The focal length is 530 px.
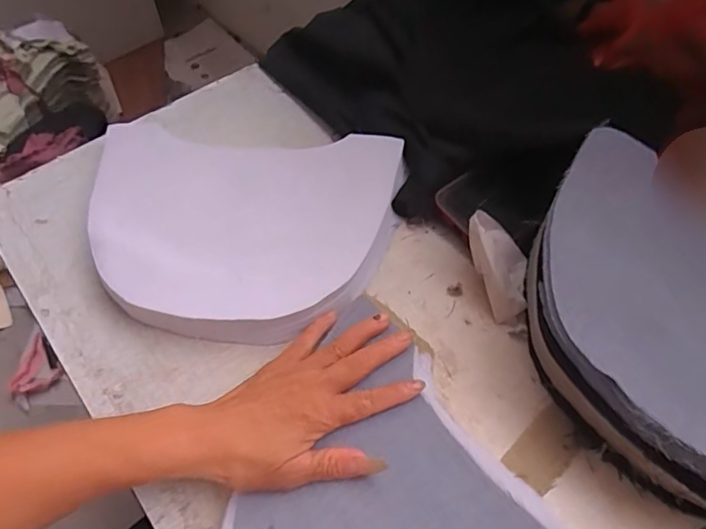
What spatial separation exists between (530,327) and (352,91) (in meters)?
0.302

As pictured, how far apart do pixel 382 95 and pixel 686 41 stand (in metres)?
0.315

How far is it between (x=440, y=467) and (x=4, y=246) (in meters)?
0.420

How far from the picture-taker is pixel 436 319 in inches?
17.05

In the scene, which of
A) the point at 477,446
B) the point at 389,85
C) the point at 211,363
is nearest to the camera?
the point at 477,446

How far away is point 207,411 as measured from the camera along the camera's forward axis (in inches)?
13.71

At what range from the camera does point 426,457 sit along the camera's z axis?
34.8 cm

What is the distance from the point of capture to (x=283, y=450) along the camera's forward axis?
1.089 feet

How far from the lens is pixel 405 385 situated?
37.0 cm

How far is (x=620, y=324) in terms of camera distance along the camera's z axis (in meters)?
0.349

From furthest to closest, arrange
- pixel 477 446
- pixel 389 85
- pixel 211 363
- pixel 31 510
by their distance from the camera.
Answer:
pixel 389 85 > pixel 211 363 > pixel 477 446 > pixel 31 510

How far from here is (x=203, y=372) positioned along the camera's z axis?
40.7 centimetres

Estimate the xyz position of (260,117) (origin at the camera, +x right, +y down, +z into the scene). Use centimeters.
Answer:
(-9.9, -15.8, 56.2)

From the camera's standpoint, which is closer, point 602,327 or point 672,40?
point 602,327

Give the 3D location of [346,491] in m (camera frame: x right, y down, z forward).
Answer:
(-0.004, 0.147, 0.340)

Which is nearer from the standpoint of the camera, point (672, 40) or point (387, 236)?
point (387, 236)

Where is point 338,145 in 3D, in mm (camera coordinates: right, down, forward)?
(-13, -113, 496)

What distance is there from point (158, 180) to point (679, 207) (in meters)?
0.436

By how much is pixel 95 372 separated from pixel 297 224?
0.655ft

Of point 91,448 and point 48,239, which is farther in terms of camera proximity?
point 48,239

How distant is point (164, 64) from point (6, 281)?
64.8cm

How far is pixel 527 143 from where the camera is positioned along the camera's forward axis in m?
0.468

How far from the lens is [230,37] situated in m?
1.329
